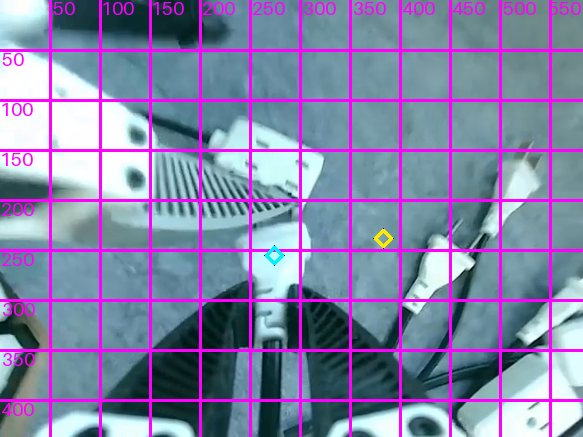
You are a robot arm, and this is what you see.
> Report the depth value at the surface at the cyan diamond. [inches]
5.4 inches
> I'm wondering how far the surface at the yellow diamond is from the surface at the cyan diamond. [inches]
3.6 inches
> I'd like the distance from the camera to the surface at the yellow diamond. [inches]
8.4 inches
